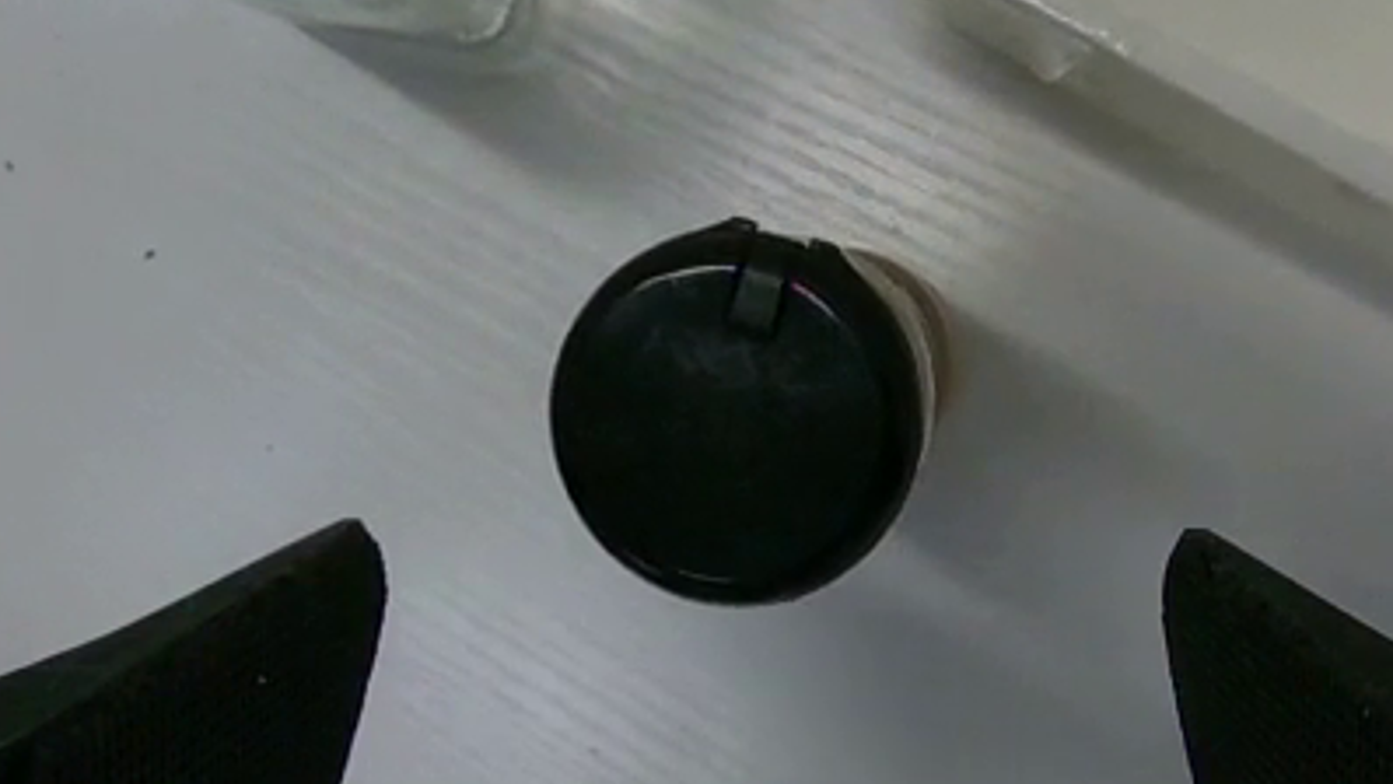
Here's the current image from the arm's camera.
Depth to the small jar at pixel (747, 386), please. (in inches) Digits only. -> 6
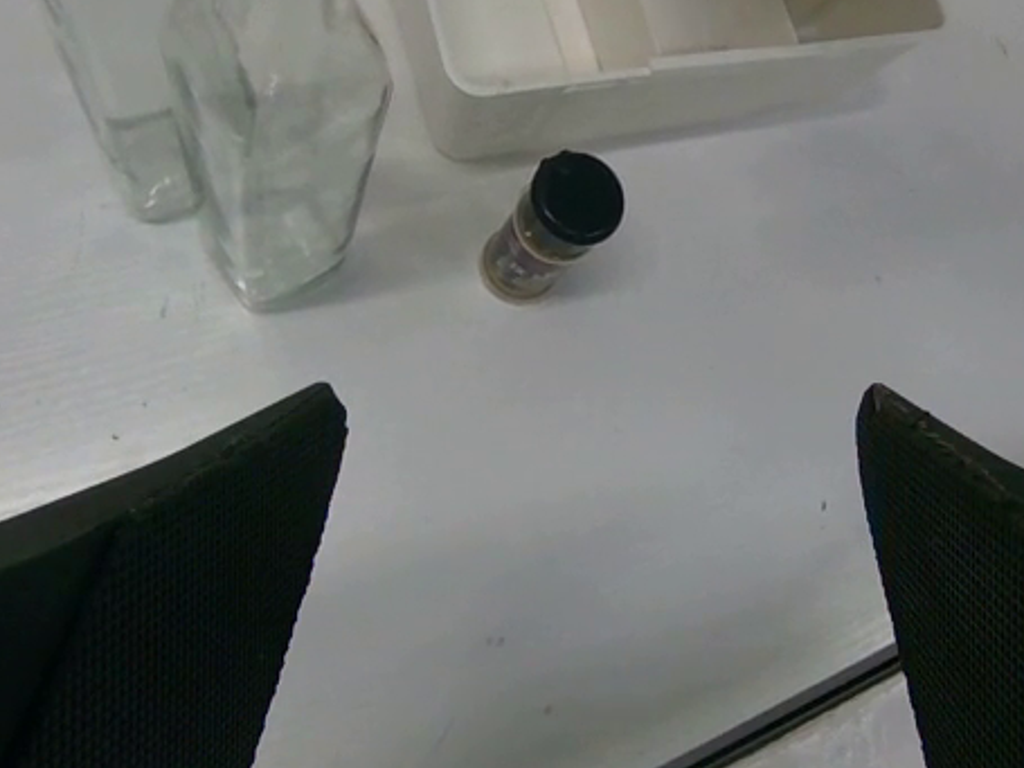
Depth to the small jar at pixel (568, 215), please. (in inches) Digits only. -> 14
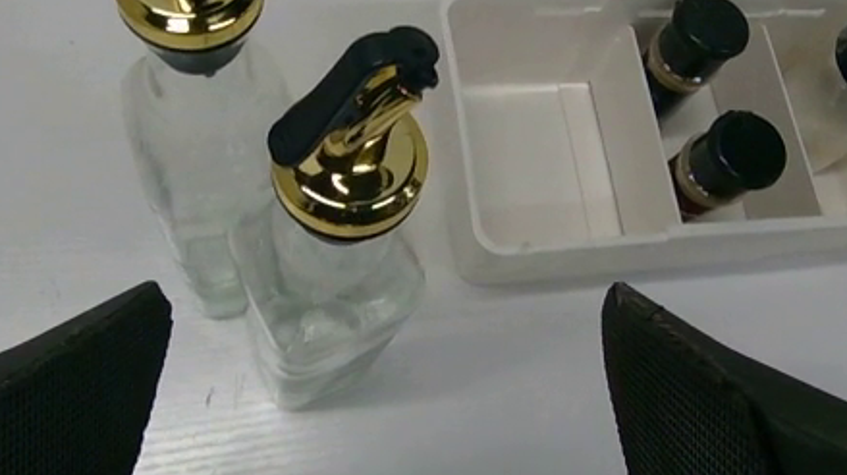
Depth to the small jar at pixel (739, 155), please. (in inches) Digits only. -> 14
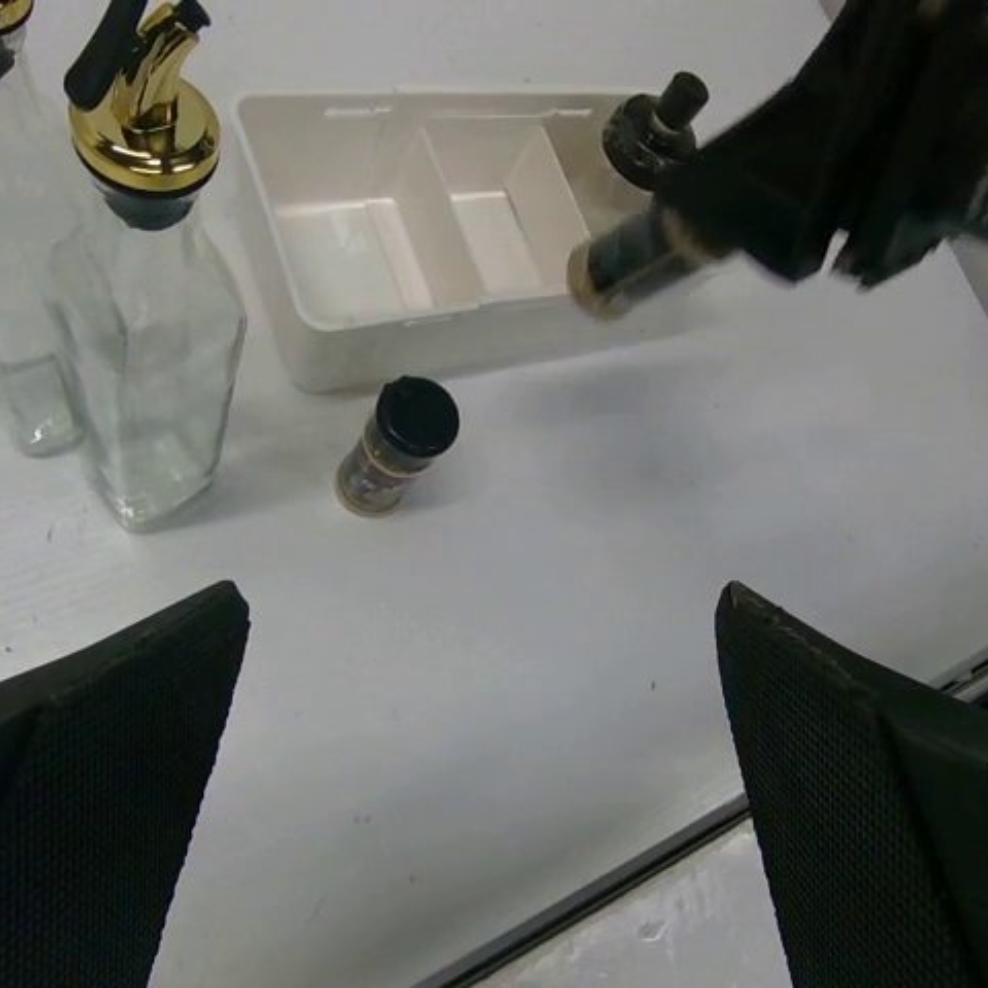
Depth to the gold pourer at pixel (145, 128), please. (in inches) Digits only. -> 7
